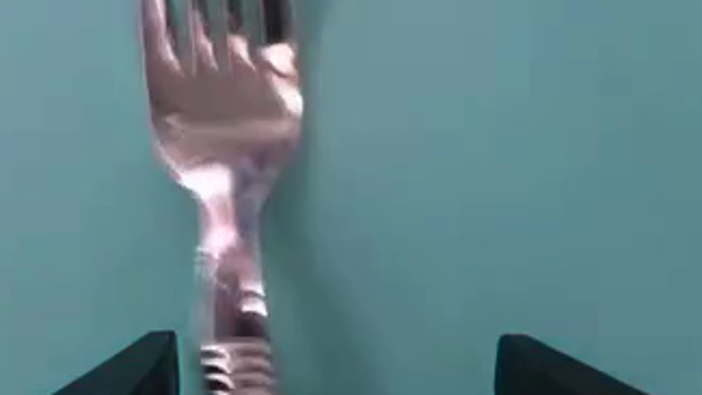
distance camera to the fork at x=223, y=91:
12 cm
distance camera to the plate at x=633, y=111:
14 cm
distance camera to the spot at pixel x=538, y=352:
10 cm
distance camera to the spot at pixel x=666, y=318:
13 cm
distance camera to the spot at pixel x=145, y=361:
9 cm
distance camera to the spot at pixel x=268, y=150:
12 cm
